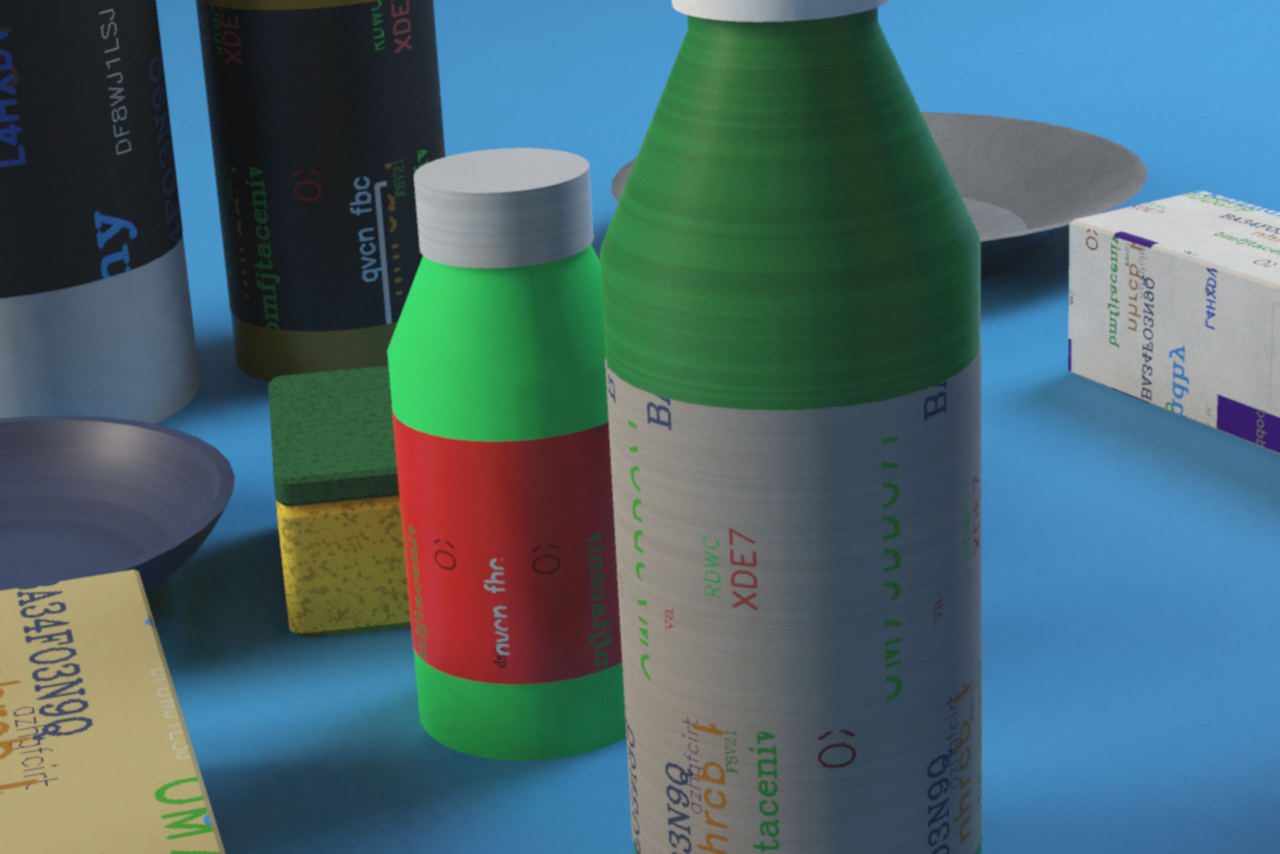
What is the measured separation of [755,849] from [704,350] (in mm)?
75

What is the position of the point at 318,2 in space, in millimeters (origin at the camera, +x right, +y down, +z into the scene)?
(-78, -102, 603)

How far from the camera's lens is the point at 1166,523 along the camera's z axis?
52.8 cm

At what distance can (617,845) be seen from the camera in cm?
41.2

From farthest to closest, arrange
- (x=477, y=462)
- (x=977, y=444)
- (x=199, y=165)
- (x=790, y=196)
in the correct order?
(x=199, y=165) > (x=477, y=462) > (x=977, y=444) > (x=790, y=196)

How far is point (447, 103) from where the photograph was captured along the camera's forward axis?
93.6cm

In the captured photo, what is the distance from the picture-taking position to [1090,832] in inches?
16.10

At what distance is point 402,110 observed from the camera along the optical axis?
622 mm

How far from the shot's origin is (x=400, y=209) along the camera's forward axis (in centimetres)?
62.8

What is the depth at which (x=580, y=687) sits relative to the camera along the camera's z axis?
43.9cm

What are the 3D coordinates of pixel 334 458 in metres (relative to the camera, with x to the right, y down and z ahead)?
(-0.060, 0.006, 0.490)

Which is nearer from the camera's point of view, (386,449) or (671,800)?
(671,800)

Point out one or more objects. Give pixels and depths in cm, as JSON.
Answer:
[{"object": "bottle", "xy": [508, 461], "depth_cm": 42.2}]

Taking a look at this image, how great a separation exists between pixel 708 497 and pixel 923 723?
4.7cm

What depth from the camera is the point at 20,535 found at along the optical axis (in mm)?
542

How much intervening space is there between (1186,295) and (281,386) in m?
0.208

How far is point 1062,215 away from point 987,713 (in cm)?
29.7

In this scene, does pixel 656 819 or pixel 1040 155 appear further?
pixel 1040 155
